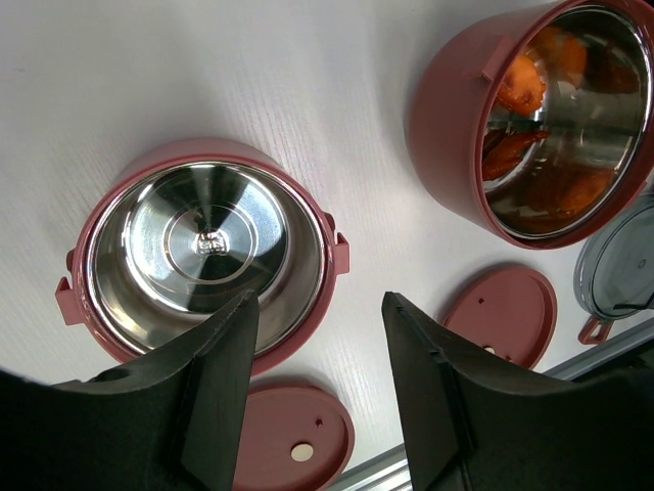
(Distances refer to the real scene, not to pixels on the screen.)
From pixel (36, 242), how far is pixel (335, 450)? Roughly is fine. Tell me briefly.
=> Just about 309 millimeters.
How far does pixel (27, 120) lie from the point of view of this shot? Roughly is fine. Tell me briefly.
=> Somewhere near 221 millimeters.
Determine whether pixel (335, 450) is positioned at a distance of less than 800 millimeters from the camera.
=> Yes
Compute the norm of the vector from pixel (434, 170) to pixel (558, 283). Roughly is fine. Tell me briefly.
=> Around 245 millimeters.
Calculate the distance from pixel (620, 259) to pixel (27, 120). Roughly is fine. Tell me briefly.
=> I'd say 517 millimeters.
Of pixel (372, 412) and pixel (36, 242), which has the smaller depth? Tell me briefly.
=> Looks like pixel (36, 242).
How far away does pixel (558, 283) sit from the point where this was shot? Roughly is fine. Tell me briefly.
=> 415 millimeters or so.
